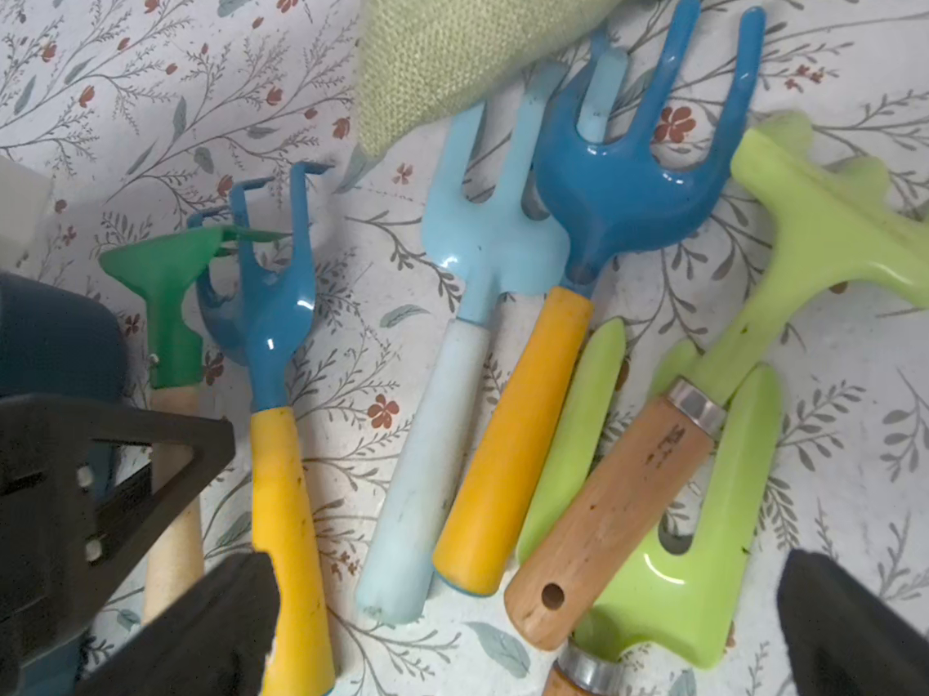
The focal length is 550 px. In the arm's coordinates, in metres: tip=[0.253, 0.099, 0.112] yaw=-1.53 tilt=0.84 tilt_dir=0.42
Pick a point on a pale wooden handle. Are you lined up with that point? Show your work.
Pale wooden handle: pixel (660, 451)
Going straight down, the gripper lands at: (624, 535)
Offset right in the picture ≈ 0.012 m
Offset up in the picture ≈ 0.023 m
Picture right, in the arm's axes = (cos(yaw), sin(yaw)) = (cos(-1.53), sin(-1.53)) = (0.041, -0.999)
Picture up, in the arm's axes = (-sin(yaw), cos(yaw)) = (0.999, 0.041)
Move = offset right · picture right + offset up · picture up = 0.012 · (0.041, -0.999) + 0.023 · (0.999, 0.041) = (0.023, -0.011) m
New position = tip + move = (0.253, 0.099) + (0.023, -0.011) = (0.276, 0.088) m
Distance to move = √(0.023² + (-0.011)²) = 0.025 m
Lined up (within 0.02 m)? 0.025 ≥ 0.02, so no
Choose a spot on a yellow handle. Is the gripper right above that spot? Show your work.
Yellow handle: pixel (480, 533)
Going straight down, the gripper lands at: (624, 535)
Offset right in the picture ≈ -0.051 m
Offset up in the picture ≈ -0.002 m
Picture right, in the arm's axes = (cos(yaw), sin(yaw)) = (cos(-1.53), sin(-1.53)) = (0.041, -0.999)
Picture up, in the arm's axes = (-sin(yaw), cos(yaw)) = (0.999, 0.041)
Move = offset right · picture right + offset up · picture up = -0.051 · (0.041, -0.999) + (-0.002) · (0.999, 0.041) = (-0.004, 0.051) m
New position = tip + move = (0.253, 0.099) + (-0.004, 0.051) = (0.249, 0.150) m
Distance to move = √((-0.004)² + 0.051²) = 0.051 m
Lined up (within 0.02 m)? 0.051 ≥ 0.02, so no
